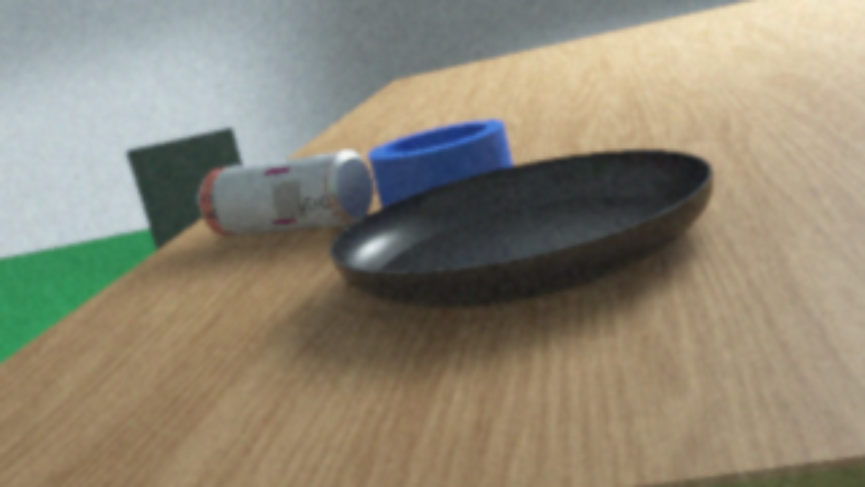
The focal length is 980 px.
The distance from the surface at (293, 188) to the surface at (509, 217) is 18 cm.
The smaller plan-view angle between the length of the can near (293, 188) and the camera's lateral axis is 30°.
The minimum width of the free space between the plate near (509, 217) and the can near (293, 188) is 9 cm.
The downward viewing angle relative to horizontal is 15°.
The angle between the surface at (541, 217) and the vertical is 89°.
